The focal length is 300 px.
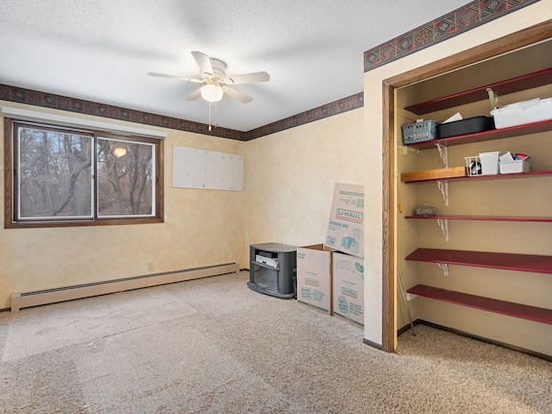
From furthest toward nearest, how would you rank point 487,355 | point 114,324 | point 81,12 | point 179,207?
1. point 179,207
2. point 114,324
3. point 487,355
4. point 81,12

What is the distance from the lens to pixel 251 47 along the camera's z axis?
7.96 feet

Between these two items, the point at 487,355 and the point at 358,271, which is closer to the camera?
the point at 487,355

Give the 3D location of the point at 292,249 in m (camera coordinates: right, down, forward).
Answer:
(0.21, 0.56, 3.93)

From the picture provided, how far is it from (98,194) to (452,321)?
4270 millimetres

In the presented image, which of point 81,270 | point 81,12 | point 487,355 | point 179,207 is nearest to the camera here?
point 81,12

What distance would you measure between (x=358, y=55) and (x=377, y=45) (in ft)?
0.68

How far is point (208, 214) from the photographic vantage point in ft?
15.8

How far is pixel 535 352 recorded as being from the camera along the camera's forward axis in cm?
230

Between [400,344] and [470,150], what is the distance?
178 centimetres

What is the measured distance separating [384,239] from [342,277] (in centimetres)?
86

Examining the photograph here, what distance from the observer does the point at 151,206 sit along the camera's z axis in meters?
4.33

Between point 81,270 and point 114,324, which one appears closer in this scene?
point 114,324

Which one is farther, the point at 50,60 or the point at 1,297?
the point at 1,297

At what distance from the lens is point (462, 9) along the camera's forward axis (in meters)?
1.96

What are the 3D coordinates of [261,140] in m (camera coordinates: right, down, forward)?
(-0.24, -1.10, 4.91)

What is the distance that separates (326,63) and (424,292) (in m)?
2.24

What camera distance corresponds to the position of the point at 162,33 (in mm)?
2199

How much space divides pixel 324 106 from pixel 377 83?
152cm

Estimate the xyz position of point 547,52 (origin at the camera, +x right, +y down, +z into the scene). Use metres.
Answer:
(1.92, -1.09, 2.15)

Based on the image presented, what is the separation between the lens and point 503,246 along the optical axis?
248cm

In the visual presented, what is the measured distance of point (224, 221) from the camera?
5000mm

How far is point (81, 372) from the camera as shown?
2.05 m
